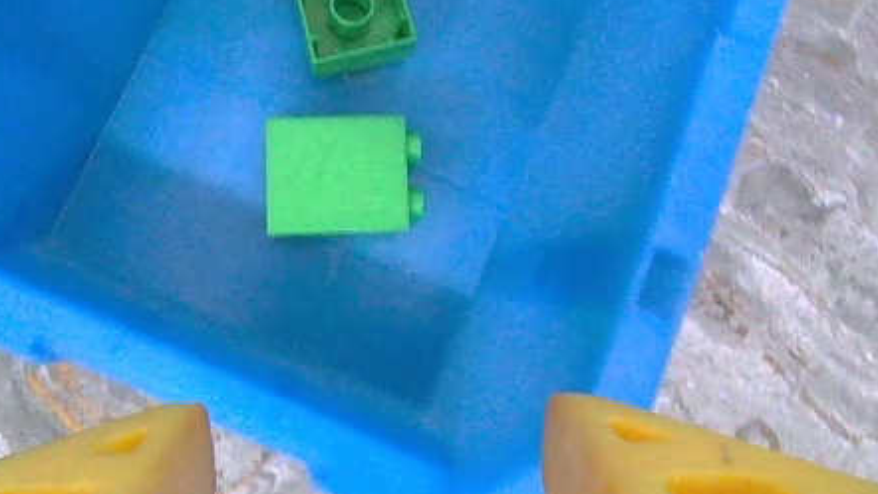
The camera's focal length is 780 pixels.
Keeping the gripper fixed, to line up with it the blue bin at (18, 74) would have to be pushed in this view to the right.
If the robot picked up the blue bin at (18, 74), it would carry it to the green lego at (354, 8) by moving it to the right in the frame.
